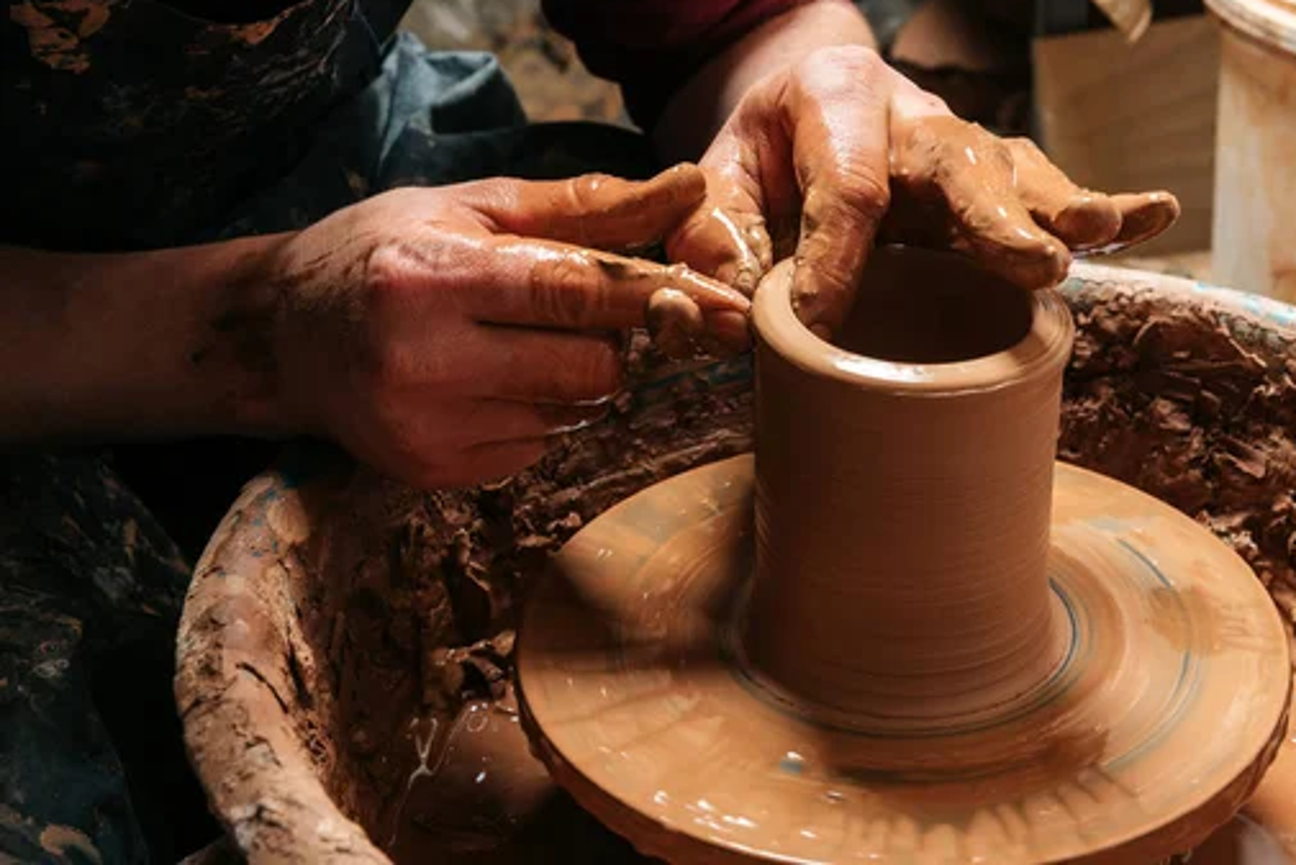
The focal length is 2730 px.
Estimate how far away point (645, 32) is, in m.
1.35
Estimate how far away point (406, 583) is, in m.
1.14
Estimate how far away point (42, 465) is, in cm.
108.7
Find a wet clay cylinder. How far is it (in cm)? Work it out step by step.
Position in the image: (909, 496)
Edge pixels: (889, 727), (920, 250)
Apparent size = sqrt((920 - 889)^2 + (727 - 250)^2) = 478 px
Physical size: about 17.5 cm
Depth = focal length * physical size / apparent size = 2730 * 17.5 / 478 = 99.9 cm
